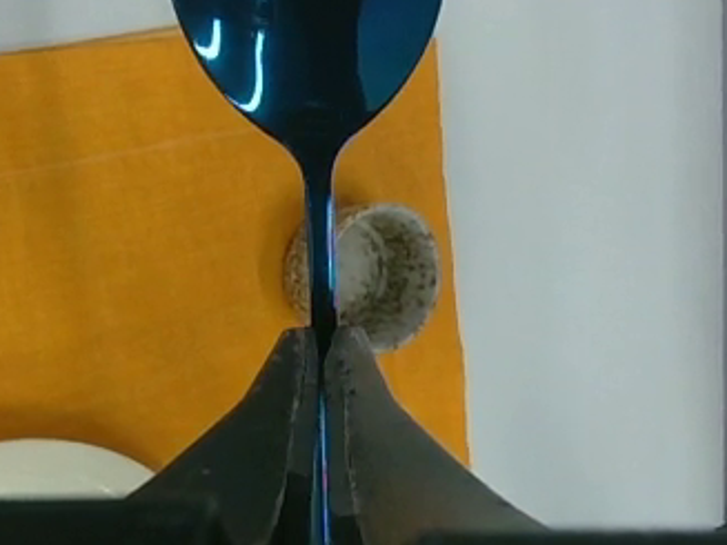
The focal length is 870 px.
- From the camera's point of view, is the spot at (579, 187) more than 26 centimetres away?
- yes
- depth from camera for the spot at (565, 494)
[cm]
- 58.1 centimetres
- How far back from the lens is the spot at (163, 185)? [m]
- 0.379 metres
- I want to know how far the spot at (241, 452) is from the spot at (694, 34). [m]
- 0.594 metres
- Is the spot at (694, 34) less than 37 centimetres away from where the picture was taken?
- no
